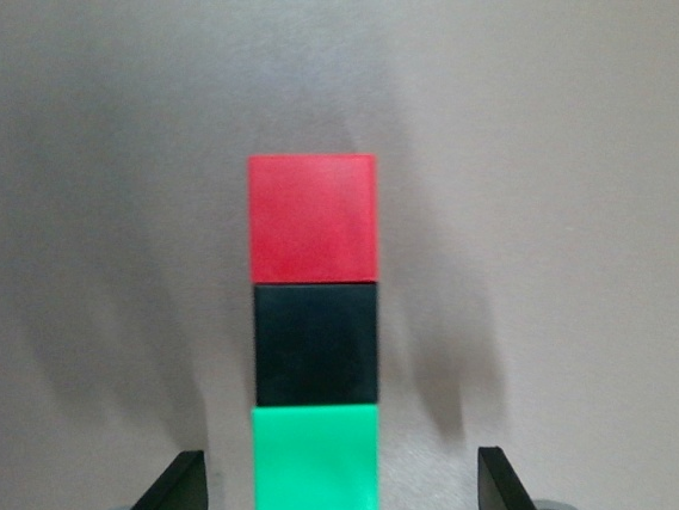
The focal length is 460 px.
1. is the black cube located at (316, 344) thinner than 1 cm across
No.
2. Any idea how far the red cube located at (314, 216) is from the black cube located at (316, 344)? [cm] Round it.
3 cm.
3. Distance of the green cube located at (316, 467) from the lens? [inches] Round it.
5 in.
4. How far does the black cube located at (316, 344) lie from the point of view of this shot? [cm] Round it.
12 cm.
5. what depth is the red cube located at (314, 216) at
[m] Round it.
0.12 m.
